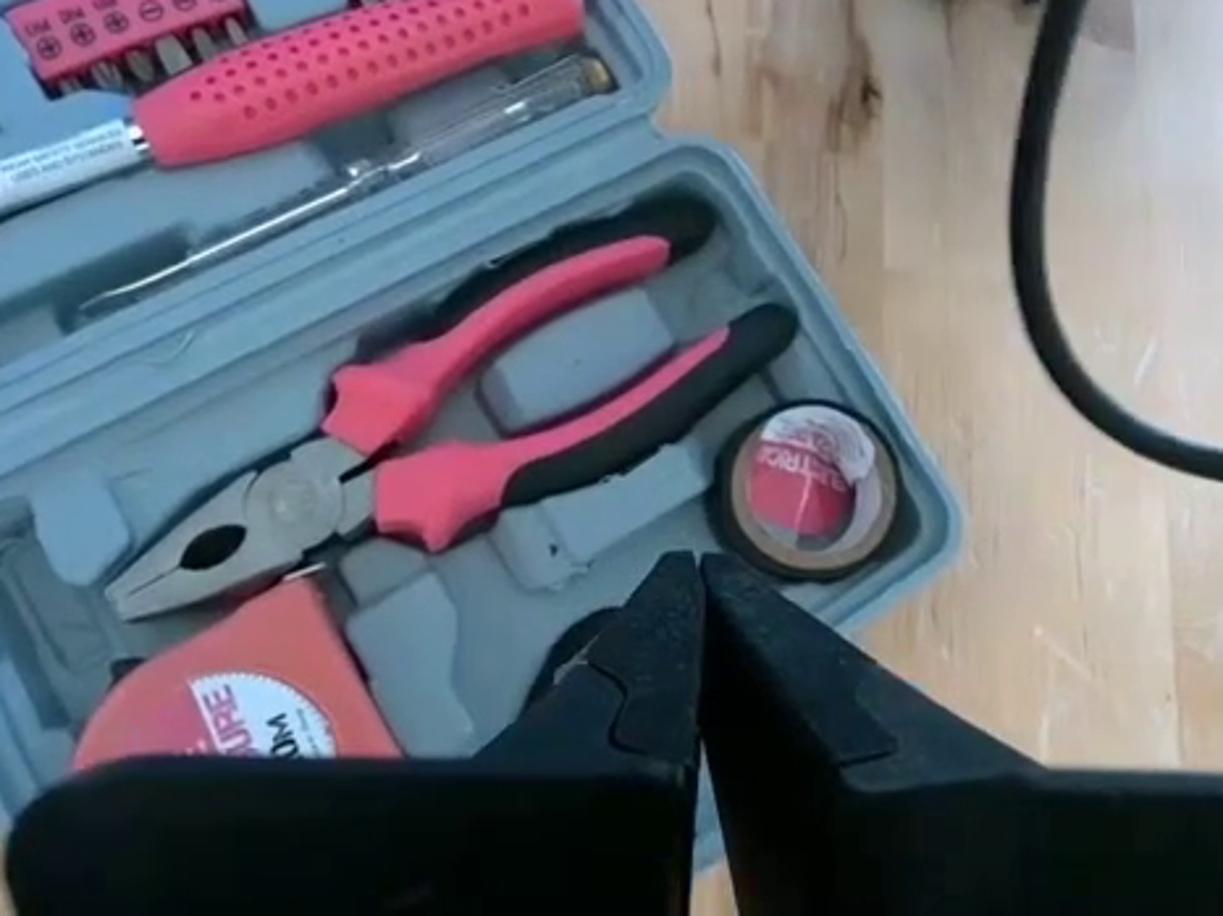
> Quick one: is the tape roll @ (x=807, y=465) under 0.08 m wide? Reply YES or NO.
YES.
> Kindly provide the distance between the case @ (x=111, y=413) and the tape roll @ (x=807, y=465). Roughly is fine. Reply in plain English.
The real-world distance between the case @ (x=111, y=413) and the tape roll @ (x=807, y=465) is approximately 0.15 m.
